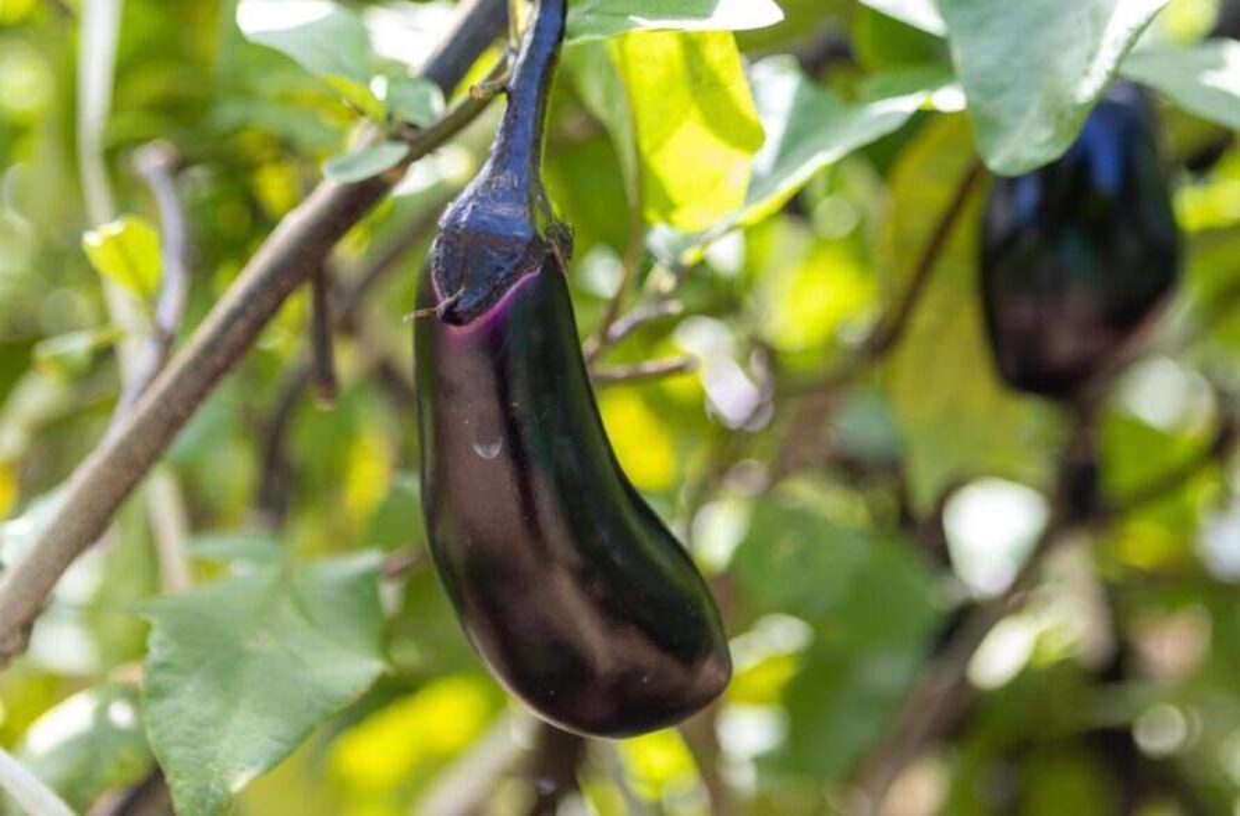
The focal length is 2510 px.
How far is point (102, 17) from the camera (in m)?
0.964
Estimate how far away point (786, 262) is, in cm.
122.8
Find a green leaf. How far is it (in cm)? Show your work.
Position in the image: (950, 339)
Edges: (925, 130), (970, 475)
Size in pixels = sqrt((970 - 925)^2 + (475 - 130)^2) = 348 px
Real size: about 14.2 cm
Distance from the camera = focal length * real size / size in pixels = 2510 * 14.2 / 348 = 102.4 cm
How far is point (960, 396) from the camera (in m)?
1.040
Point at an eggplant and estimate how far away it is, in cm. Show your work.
Position in the image: (1081, 254)
Edges: (1034, 393), (1137, 89)
Size in pixels = sqrt((1137 - 1034)^2 + (393 - 89)^2) = 321 px
Real size: about 11.2 cm
Distance from the camera = focal length * real size / size in pixels = 2510 * 11.2 / 321 = 87.6 cm
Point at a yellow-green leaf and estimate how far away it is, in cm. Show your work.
Position in the image: (688, 123)
Edges: (673, 32), (707, 226)
Size in pixels = sqrt((707 - 673)^2 + (226 - 32)^2) = 197 px
Real size: about 5.9 cm
Distance from the camera = focal length * real size / size in pixels = 2510 * 5.9 / 197 = 75.2 cm
